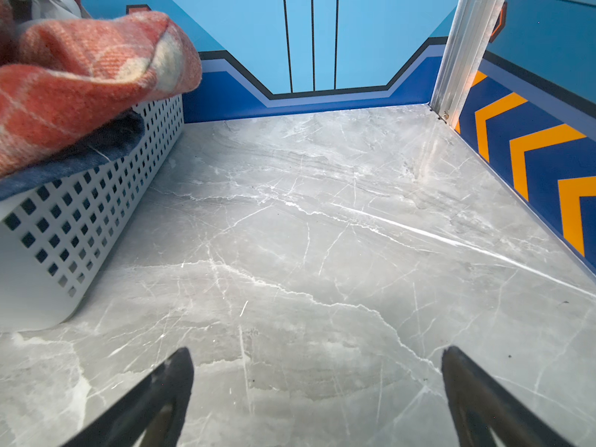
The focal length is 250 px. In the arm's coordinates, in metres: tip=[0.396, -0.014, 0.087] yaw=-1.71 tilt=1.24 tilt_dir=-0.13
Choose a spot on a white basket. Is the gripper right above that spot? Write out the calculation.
White basket: at (83, 216)
Spot straight below the gripper: (316, 404)
Offset right in the image: about -0.174 m
Offset up in the image: about 0.103 m
Image right, in the arm's axes = (cos(yaw), sin(yaw)) = (cos(-1.71), sin(-1.71)) = (-0.139, -0.990)
Image up, in the arm's axes = (-sin(yaw), cos(yaw)) = (0.990, -0.139)
Move = offset right * image right + offset up * image up = -0.174 * (-0.139, -0.990) + 0.103 * (0.990, -0.139) = (0.126, 0.158) m
New position = tip + move = (0.396, -0.014) + (0.126, 0.158) = (0.522, 0.144) m
Length of the move = sqrt(0.126^2 + 0.158^2) = 0.202 m
Lined up (within 0.02 m)? 0.202 >= 0.02, so no
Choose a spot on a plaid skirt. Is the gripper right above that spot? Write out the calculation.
Plaid skirt: at (65, 88)
Spot straight below the gripper: (316, 404)
Offset right in the image: about -0.109 m
Offset up in the image: about 0.086 m
Image right, in the arm's axes = (cos(yaw), sin(yaw)) = (cos(-1.71), sin(-1.71)) = (-0.139, -0.990)
Image up, in the arm's axes = (-sin(yaw), cos(yaw)) = (0.990, -0.139)
Move = offset right * image right + offset up * image up = -0.109 * (-0.139, -0.990) + 0.086 * (0.990, -0.139) = (0.100, 0.096) m
New position = tip + move = (0.396, -0.014) + (0.100, 0.096) = (0.496, 0.082) m
Length of the move = sqrt(0.100^2 + 0.096^2) = 0.139 m
Lined up (within 0.02 m)? 0.139 >= 0.02, so no
